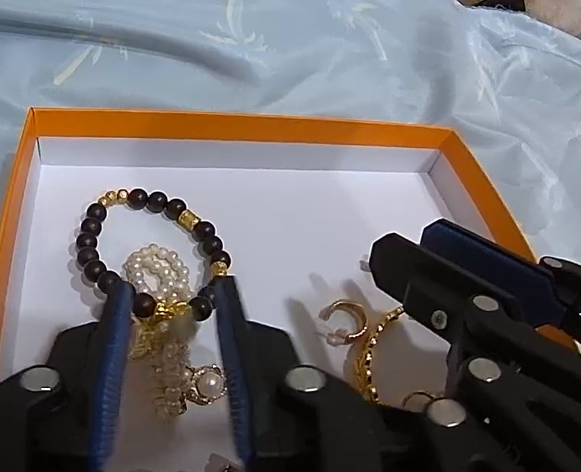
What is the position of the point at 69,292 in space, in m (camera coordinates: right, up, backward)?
(-0.075, -0.022, -0.150)

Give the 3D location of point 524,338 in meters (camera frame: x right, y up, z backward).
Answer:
(0.053, -0.024, -0.093)

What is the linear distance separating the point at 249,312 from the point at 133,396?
52 mm

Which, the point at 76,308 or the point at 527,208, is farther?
the point at 527,208

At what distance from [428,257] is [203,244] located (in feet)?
0.29

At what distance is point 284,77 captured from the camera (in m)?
0.24

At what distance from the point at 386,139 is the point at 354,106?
0.145ft

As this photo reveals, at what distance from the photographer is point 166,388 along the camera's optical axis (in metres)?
0.14

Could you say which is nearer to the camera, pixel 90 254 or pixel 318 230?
pixel 90 254

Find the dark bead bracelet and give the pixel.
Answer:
(96, 260)

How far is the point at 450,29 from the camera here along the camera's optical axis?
0.29m

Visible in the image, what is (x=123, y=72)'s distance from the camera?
0.725 ft

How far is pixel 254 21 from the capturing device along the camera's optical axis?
0.808 ft

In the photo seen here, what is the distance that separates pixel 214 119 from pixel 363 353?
0.11 metres

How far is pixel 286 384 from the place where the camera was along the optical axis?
0.08 m

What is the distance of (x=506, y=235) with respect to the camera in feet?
0.66

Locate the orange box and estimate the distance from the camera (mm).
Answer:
[1, 276], 122 mm

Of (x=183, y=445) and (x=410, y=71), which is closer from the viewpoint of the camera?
(x=183, y=445)

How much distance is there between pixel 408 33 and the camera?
0.933 ft
